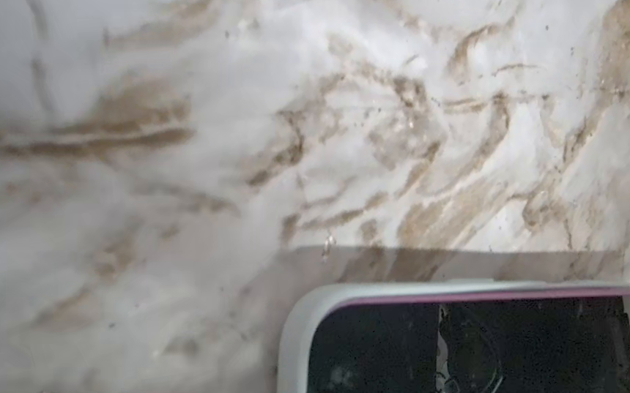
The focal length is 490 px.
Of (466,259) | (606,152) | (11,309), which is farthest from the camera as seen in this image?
(606,152)

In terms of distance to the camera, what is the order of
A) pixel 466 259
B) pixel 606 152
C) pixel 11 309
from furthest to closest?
pixel 606 152, pixel 466 259, pixel 11 309

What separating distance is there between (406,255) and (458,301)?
18 mm

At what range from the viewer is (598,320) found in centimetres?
15.5

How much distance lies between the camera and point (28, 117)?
0.091 metres

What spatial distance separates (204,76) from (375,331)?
0.211 ft

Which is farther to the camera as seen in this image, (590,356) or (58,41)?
(590,356)

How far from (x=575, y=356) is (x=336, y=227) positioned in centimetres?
9.3

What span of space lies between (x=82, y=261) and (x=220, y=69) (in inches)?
1.78

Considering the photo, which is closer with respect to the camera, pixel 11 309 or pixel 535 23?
pixel 11 309

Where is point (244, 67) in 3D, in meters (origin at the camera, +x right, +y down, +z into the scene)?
(-0.015, -0.025, 0.111)

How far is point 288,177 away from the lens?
0.379ft

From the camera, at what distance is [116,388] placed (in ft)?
0.318

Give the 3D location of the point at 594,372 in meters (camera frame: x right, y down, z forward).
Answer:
(0.094, 0.056, 0.155)

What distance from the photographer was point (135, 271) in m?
0.099

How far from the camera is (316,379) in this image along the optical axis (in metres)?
0.106

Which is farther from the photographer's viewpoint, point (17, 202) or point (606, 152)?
point (606, 152)

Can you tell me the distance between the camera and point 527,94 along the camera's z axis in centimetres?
15.7

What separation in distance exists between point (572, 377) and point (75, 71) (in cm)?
15.6

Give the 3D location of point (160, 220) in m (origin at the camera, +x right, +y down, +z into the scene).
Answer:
(-0.031, 0.005, 0.102)

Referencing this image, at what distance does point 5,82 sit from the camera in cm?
9.0

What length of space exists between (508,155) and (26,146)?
0.127 m

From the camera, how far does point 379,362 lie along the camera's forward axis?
0.113 metres
